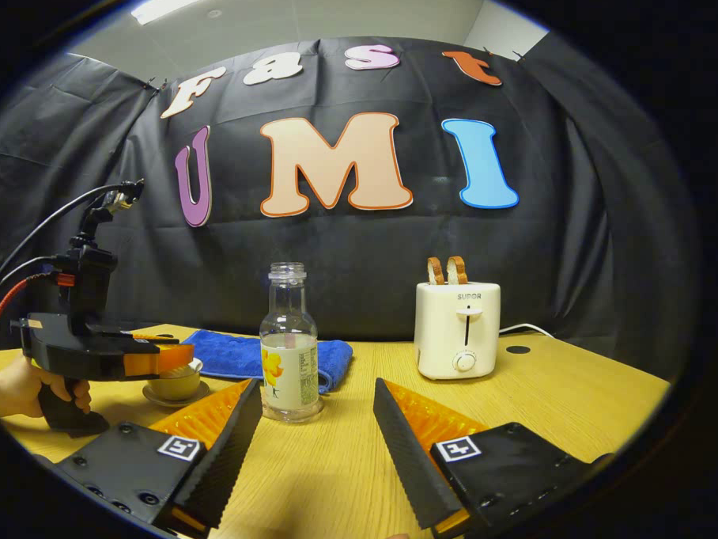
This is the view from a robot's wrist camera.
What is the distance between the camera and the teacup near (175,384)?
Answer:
around 207 mm
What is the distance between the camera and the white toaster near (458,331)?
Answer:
around 338 mm
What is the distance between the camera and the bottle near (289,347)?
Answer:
around 231 mm
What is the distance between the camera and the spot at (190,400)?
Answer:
around 222 mm
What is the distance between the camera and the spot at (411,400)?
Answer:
around 117 mm
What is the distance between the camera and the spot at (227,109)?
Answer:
around 581 mm
